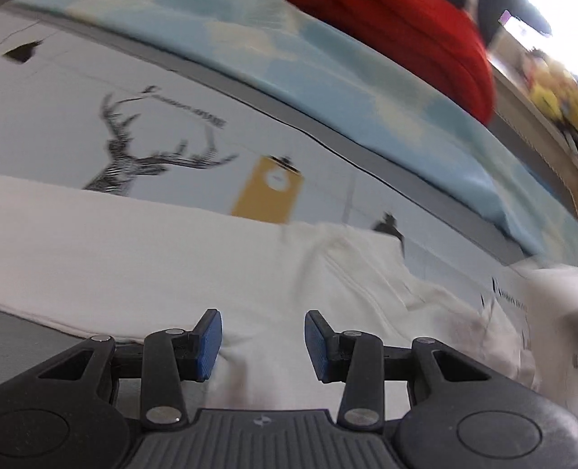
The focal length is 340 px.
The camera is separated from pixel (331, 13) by 0.56 m.
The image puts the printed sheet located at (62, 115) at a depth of 0.32 m.
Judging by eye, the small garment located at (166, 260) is 0.30 m from the camera.
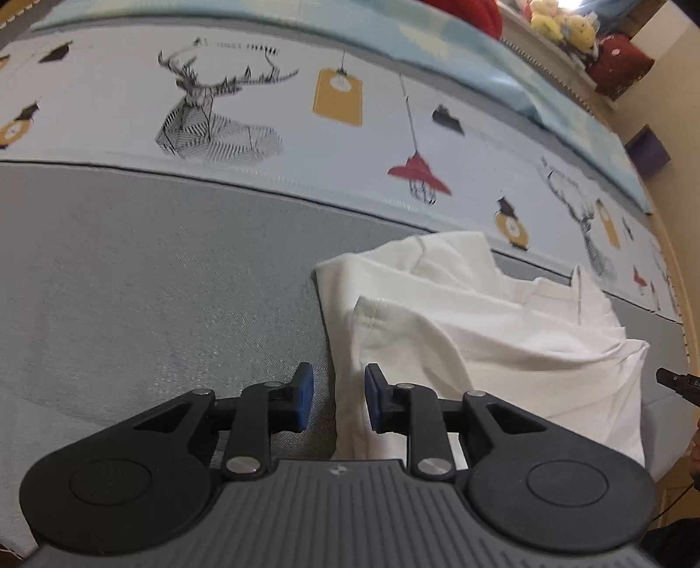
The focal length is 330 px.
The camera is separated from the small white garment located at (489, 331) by 0.23 m.
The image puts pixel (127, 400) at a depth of 0.17 m.
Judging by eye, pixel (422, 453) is 0.06 m from the camera.
